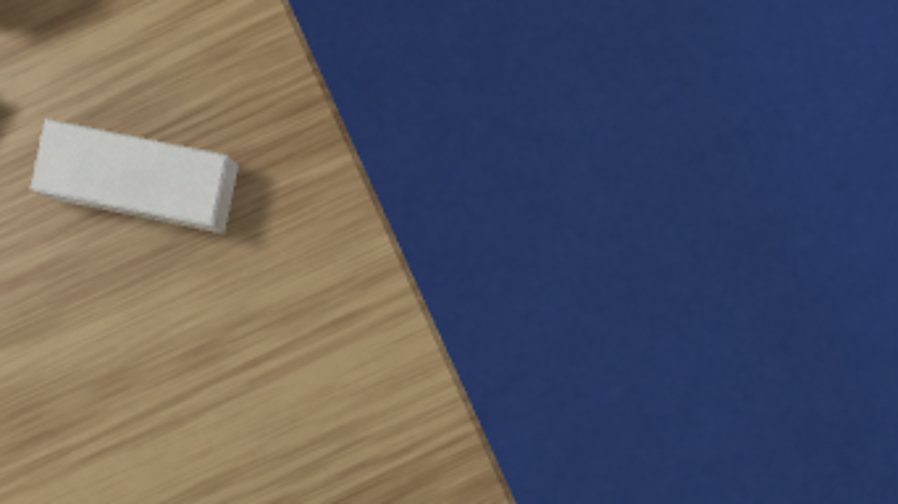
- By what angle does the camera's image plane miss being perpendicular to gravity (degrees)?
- 7°.
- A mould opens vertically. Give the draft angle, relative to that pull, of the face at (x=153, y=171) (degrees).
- 90°.
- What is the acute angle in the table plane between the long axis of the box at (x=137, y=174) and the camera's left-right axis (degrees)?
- 11°.
